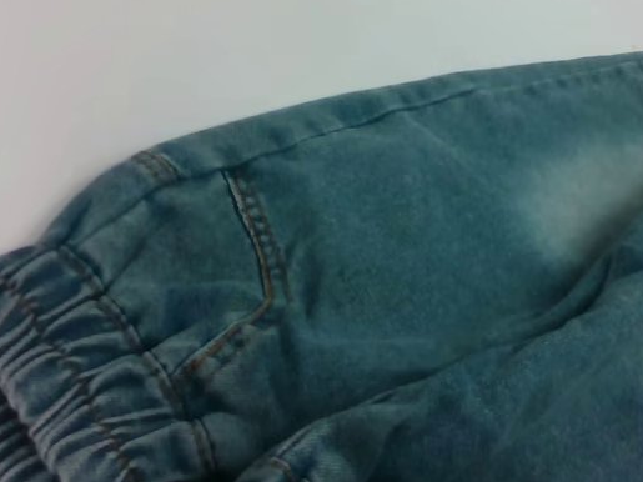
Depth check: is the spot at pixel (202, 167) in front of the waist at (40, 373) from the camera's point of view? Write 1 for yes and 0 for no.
0
